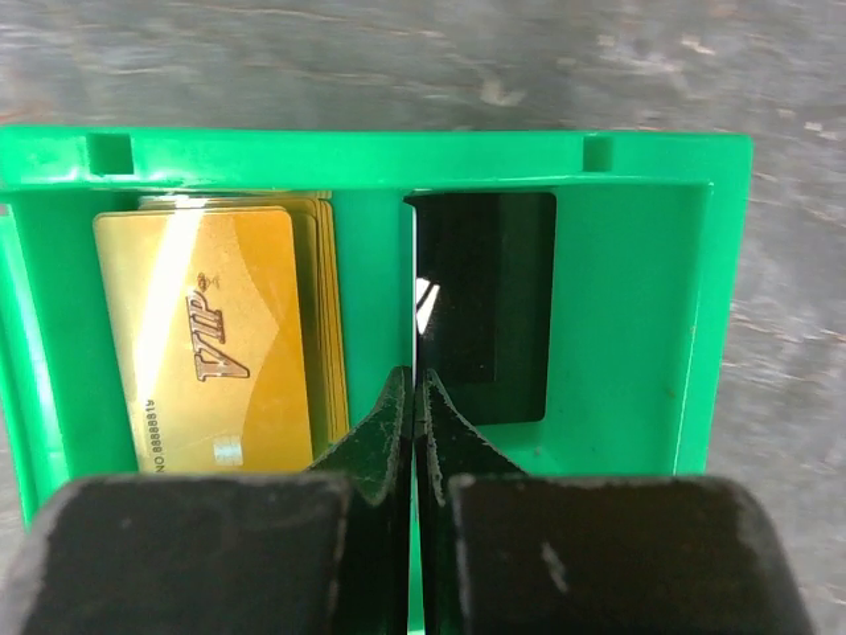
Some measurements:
What distance separates the dark card from the camera, in mm? 177 mm.
Please report the left/right offset of the dark card from the gripper. Answer in mm. Right: 24 mm.
